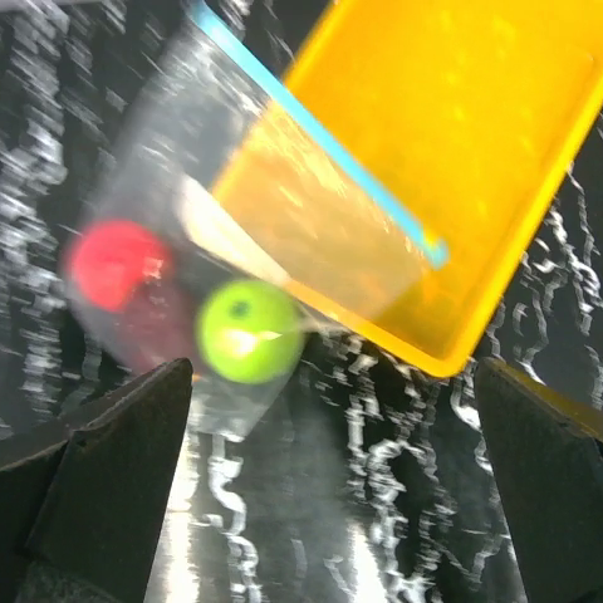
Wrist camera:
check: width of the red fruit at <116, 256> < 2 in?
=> no
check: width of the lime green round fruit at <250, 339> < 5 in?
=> yes
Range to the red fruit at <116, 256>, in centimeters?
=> 40.1 cm
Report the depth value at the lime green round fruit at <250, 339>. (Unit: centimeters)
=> 35.7 cm
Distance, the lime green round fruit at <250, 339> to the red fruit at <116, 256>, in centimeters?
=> 14.2 cm
